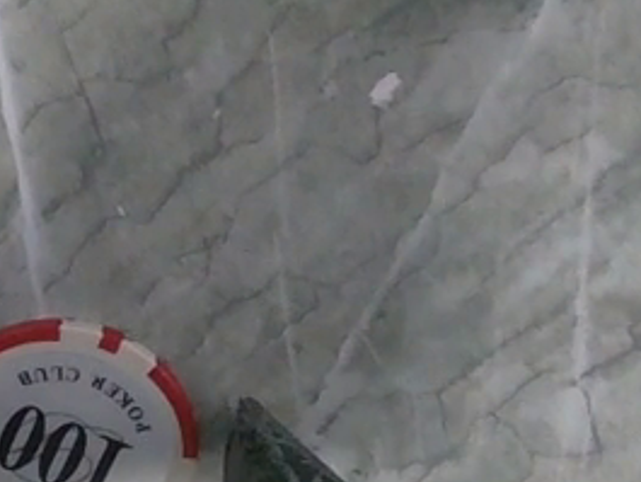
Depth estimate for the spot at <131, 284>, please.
Around 14.3 cm.
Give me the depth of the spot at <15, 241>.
That's 13.8 cm.
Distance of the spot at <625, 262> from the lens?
Close to 15.4 cm.
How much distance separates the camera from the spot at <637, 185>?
Close to 15.1 cm.
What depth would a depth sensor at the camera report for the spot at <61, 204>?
It's about 13.8 cm away.
